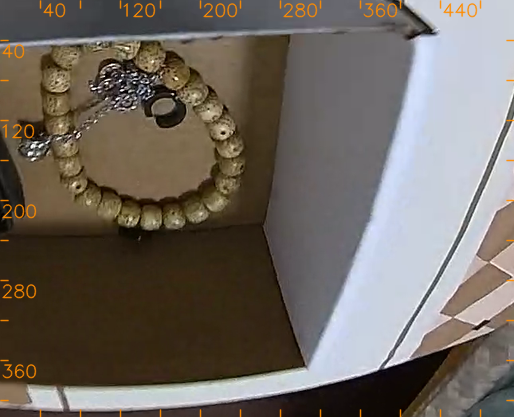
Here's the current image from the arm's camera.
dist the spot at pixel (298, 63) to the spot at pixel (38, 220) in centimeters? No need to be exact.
12 centimeters

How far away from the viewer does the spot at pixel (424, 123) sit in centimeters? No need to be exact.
19 centimeters

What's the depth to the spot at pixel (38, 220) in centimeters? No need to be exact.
18 centimeters

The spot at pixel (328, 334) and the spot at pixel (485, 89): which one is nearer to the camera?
the spot at pixel (328, 334)

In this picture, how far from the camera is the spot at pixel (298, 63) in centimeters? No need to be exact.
14 centimeters

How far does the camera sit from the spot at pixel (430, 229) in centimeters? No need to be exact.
25 centimeters

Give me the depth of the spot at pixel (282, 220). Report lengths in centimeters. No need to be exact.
18 centimeters

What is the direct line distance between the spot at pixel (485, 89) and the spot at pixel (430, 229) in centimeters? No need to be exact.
8 centimeters

